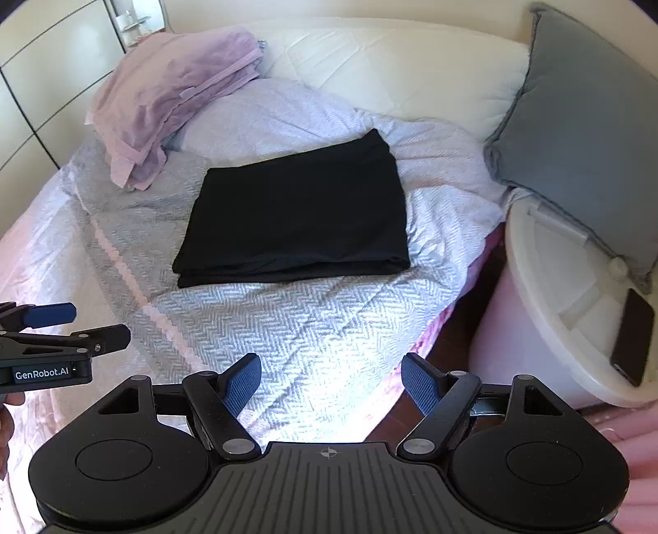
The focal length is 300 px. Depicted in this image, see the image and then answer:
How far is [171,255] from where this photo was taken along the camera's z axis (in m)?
0.489

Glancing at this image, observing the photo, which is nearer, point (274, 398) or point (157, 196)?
point (274, 398)

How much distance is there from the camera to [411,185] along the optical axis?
1.490 feet

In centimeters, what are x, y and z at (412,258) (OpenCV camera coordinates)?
(12.1, -3.8, 40.4)

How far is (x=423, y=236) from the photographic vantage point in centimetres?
40.8

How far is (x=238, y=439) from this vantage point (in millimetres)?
60

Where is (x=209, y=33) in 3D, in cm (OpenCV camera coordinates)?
(-30.2, -67.8, 57.2)

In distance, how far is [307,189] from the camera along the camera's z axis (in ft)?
1.546

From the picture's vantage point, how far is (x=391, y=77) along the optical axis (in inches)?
19.54

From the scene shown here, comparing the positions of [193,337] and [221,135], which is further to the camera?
[221,135]

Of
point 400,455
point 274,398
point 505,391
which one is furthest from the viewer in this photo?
point 274,398

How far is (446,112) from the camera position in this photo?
470 mm

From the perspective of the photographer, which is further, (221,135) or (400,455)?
(221,135)

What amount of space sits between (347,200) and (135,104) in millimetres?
572

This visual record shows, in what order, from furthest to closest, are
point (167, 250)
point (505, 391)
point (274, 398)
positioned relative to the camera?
point (167, 250), point (274, 398), point (505, 391)

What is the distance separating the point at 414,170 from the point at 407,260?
184 millimetres

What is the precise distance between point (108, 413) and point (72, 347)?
164 millimetres

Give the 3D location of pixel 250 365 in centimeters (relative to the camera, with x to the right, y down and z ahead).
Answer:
(-2.8, 3.0, 11.4)

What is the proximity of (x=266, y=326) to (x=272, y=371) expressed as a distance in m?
0.056

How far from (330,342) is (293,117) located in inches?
18.98

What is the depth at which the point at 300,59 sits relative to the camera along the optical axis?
0.580m

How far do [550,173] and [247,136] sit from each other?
588mm

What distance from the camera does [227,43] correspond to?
1.845 ft
